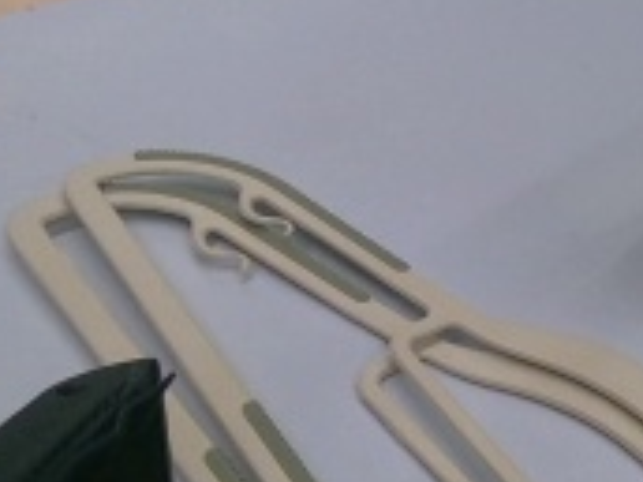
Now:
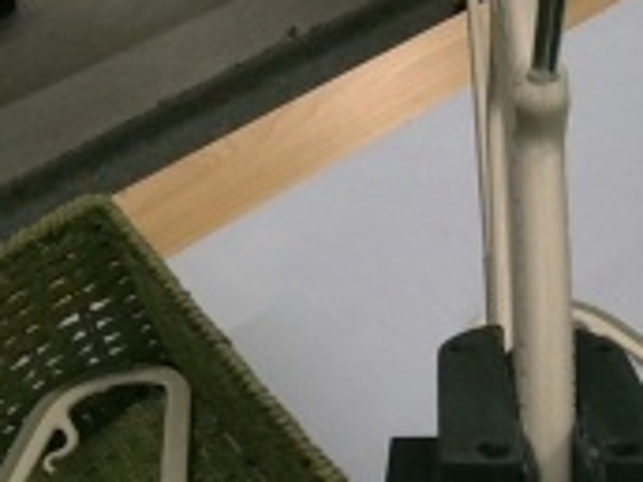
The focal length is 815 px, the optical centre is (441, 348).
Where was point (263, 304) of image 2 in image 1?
out of view
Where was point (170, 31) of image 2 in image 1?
out of view
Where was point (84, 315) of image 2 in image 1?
out of view
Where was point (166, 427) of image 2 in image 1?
out of view
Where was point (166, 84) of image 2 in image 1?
out of view
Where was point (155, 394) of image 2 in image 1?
out of view
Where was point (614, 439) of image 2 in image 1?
on the gripper
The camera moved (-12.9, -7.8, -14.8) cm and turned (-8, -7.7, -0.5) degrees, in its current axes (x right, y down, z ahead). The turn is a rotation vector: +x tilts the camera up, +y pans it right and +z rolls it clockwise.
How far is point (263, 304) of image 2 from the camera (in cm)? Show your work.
Same point in image 1: out of view, so can't triangulate
Depth ≈ 46.5 cm
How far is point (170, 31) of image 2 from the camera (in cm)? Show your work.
Same point in image 1: out of view, so can't triangulate
Depth ≈ 167.0 cm
